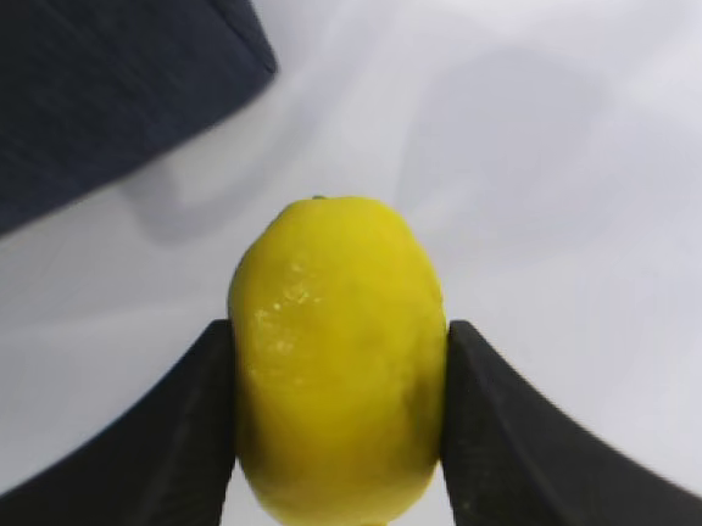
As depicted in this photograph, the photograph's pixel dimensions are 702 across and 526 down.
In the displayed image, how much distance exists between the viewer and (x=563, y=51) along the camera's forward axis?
21.4 cm

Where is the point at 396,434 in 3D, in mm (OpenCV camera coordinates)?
(8, 30, 106)

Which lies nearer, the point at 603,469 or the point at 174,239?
the point at 603,469

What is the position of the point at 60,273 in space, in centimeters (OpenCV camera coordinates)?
(-10.1, 0.4, 20.9)

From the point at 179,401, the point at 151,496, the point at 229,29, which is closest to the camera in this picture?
the point at 151,496

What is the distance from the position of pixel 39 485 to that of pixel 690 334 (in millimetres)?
187

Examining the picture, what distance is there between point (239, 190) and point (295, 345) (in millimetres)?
118

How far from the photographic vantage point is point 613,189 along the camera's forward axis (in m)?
0.202

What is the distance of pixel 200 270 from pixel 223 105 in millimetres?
57

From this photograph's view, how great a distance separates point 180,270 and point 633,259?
0.150m

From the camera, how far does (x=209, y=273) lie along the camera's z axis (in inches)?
8.05

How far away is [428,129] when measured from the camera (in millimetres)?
212

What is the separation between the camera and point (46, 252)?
21.1cm

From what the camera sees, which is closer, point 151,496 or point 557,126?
point 151,496

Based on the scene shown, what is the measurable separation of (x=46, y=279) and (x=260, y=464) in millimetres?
138

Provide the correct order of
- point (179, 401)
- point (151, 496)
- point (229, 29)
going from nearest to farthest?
point (151, 496)
point (179, 401)
point (229, 29)

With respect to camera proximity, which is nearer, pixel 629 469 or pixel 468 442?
pixel 629 469

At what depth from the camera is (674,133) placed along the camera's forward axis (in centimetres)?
20.5

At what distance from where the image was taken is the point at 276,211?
208 mm

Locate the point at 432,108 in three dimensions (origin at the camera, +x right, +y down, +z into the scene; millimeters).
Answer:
(29, -55, 213)

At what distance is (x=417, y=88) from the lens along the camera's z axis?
0.215m

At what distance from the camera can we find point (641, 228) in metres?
0.198

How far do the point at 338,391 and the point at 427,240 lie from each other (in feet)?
0.359
